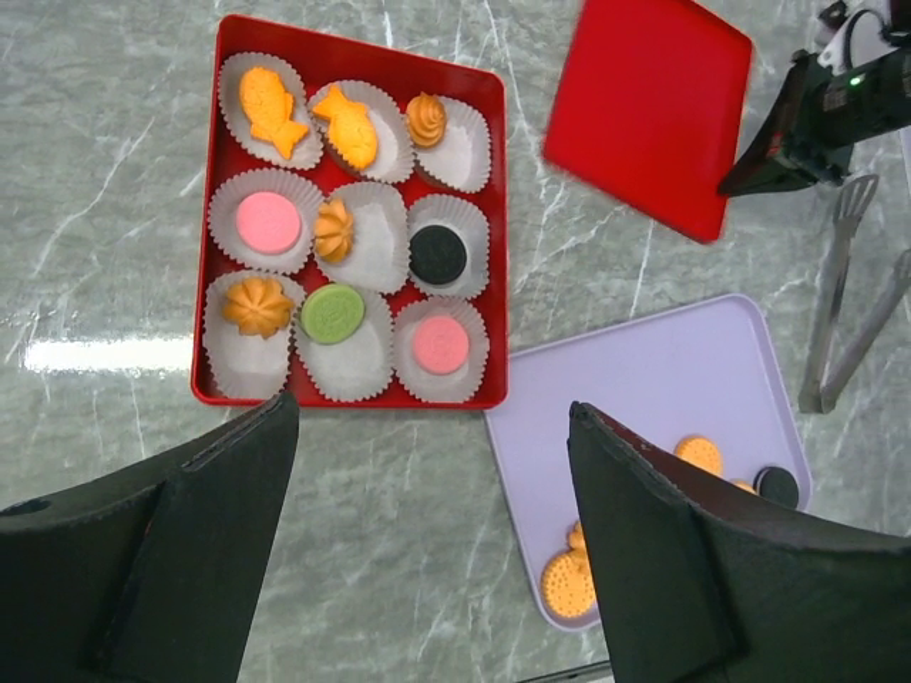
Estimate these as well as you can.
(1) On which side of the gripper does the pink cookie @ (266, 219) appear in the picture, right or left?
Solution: left
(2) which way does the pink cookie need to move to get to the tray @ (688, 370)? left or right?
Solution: right
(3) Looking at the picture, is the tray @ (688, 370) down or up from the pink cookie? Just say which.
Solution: down
